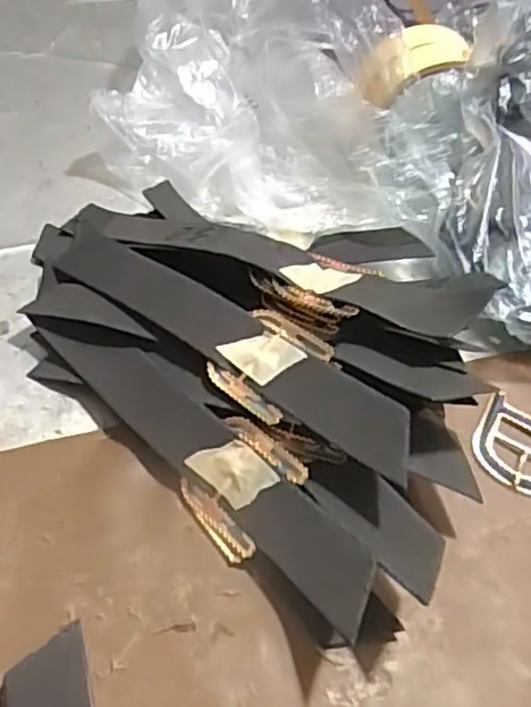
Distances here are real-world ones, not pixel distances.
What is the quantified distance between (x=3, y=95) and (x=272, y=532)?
41.9cm

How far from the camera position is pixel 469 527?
0.34 m

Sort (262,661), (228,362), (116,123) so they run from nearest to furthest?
(262,661) → (228,362) → (116,123)

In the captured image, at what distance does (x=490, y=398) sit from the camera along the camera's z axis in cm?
37.3

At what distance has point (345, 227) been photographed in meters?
0.43

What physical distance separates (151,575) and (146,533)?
0.72 inches

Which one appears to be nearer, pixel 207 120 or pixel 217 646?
pixel 217 646

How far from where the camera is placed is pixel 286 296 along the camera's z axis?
33.5 centimetres

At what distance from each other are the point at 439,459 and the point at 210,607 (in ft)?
0.40

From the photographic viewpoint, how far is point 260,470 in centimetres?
31.1

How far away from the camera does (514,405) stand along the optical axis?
0.38 metres

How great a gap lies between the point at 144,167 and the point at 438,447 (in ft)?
0.90

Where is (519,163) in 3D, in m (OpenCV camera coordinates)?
(0.156, -0.117, 0.406)

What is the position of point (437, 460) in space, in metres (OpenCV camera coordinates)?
(0.078, 0.048, 0.319)

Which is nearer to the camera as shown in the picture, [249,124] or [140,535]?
[140,535]

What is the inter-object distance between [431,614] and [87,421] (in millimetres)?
185

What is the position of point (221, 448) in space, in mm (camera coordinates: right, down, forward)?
(-21, 43, 316)

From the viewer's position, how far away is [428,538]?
0.29 meters

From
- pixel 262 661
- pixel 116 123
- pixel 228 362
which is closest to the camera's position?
pixel 262 661

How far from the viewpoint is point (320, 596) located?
0.28m

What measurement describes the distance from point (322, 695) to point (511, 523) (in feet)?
0.40

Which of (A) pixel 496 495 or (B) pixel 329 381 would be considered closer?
(B) pixel 329 381

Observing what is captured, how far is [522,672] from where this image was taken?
11.93 inches
